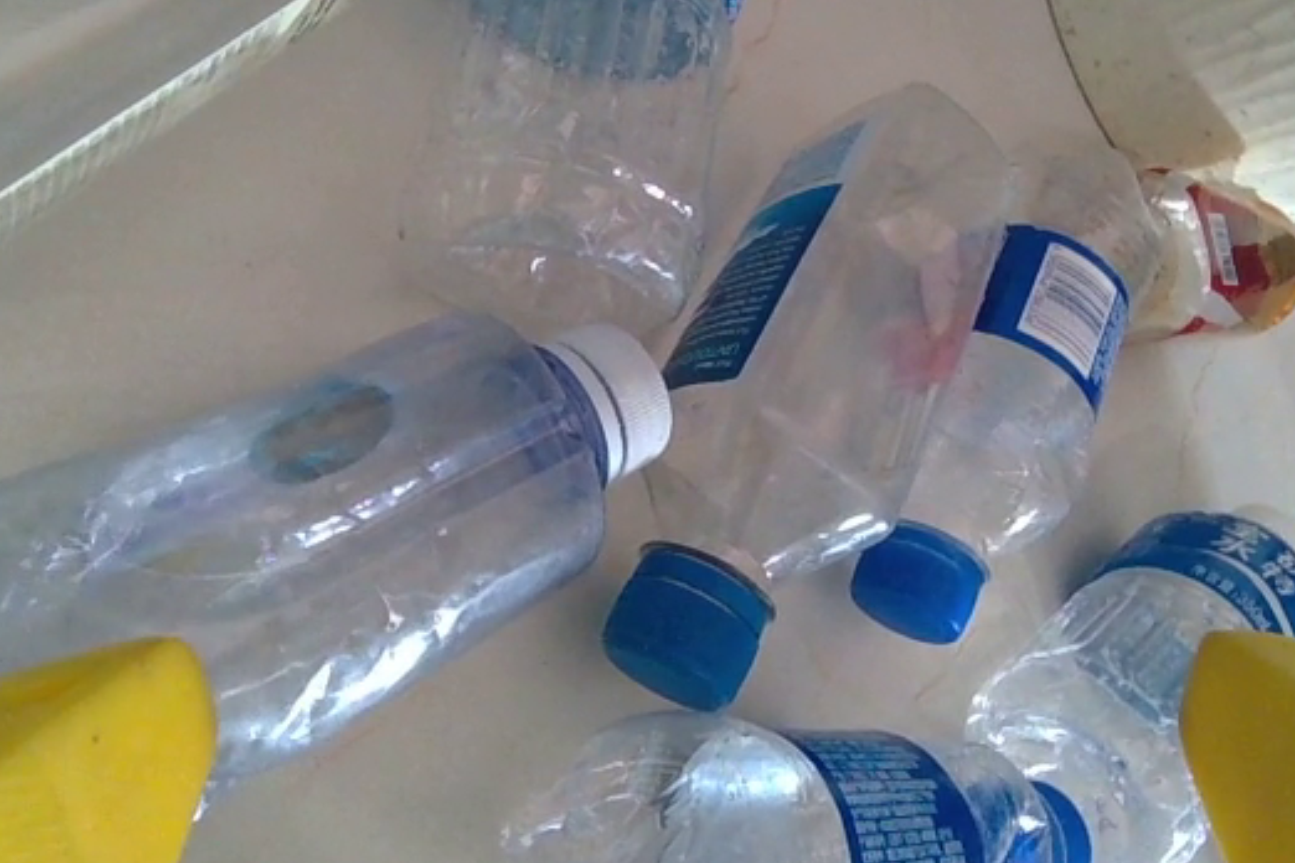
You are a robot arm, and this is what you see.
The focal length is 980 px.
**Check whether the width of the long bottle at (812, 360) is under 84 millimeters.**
yes

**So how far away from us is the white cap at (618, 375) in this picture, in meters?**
about 0.188 meters

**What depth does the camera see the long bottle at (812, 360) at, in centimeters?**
about 20.8 centimeters

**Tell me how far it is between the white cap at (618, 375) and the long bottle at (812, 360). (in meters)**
about 0.045 meters

